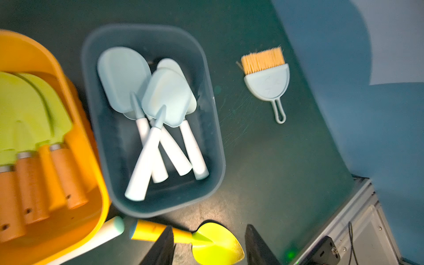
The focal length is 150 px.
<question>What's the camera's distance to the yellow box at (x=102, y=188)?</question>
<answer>17.5 centimeters</answer>
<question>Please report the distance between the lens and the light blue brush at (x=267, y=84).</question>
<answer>32.6 centimeters</answer>
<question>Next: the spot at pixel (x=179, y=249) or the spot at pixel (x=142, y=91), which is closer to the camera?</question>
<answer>the spot at pixel (x=142, y=91)</answer>
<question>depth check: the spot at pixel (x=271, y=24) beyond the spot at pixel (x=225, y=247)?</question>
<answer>yes</answer>
